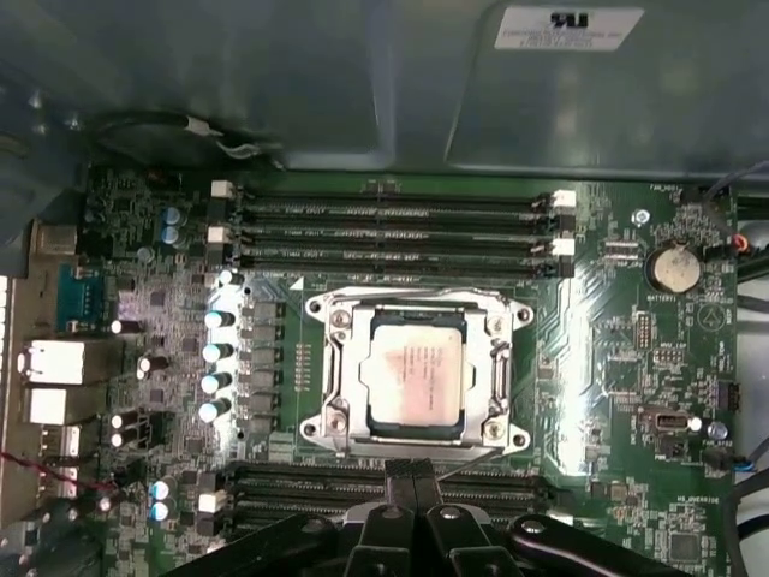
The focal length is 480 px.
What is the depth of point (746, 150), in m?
0.181
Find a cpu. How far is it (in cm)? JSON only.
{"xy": [415, 367], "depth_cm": 20.8}
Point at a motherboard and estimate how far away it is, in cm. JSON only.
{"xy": [625, 348], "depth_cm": 21.3}
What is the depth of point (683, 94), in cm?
13.9
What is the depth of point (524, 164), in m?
0.208
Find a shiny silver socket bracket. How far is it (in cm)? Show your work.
Position in the image: (415, 311)
Endpoints: (323, 371), (511, 376)
Apparent span = √((511 - 323)² + (376 - 371)²) = 188 px
Actual span ≈ 8.3 cm
Depth = focal length · actual span / apparent span = 480 · 8.3 / 188 = 21.2 cm
